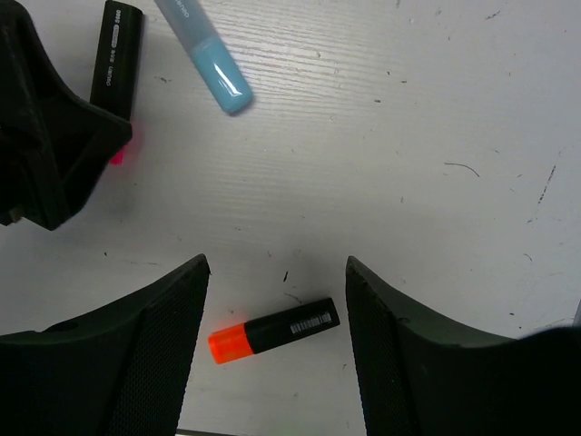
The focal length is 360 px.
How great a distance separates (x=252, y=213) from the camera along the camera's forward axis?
0.27 m

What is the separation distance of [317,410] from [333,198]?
0.19 metres

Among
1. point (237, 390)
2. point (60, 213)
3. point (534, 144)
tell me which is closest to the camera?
point (60, 213)

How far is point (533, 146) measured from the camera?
10.01 inches

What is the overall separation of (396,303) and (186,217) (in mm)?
207

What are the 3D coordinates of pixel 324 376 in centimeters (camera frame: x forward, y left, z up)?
(30.2, -2.9, -13.1)

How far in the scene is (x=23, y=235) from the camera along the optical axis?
0.28 metres

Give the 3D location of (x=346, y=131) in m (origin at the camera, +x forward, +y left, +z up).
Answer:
(0.253, -0.040, 0.066)

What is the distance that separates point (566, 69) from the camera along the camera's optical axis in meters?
0.24

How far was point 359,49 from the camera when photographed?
0.24 metres

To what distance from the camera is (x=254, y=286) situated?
0.928 feet

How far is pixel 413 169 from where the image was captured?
0.850ft

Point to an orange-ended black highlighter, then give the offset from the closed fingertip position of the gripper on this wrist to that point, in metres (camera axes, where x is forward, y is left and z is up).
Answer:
(272, 330), offset (0.127, 0.008, -0.066)

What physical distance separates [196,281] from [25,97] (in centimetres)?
9.3

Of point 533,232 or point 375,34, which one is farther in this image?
point 533,232

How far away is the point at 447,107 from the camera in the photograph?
24.8cm

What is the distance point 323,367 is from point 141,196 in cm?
20.2

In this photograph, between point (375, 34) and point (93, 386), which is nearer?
point (93, 386)
